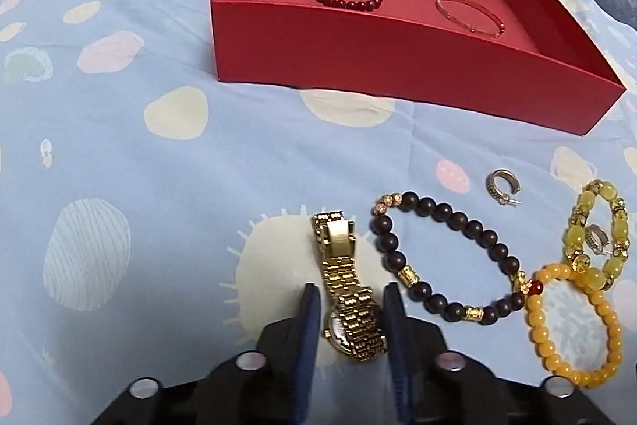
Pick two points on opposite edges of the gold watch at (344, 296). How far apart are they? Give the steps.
Actual size ≈ 5.7 cm
Endpoints: (325, 212), (359, 360)
Apparent size = √((359 − 325)² + (360 − 212)²) = 152 px
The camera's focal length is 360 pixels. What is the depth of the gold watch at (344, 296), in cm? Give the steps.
Distance = focal length × actual size ÷ apparent size = 360 × 5.7 ÷ 152 = 13.5 cm
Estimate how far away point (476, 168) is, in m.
0.174
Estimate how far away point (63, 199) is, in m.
0.122
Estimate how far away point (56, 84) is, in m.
0.151
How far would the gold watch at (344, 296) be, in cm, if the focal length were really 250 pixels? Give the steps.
Distance = focal length × actual size ÷ apparent size = 250 × 5.7 ÷ 152 = 9.4 cm
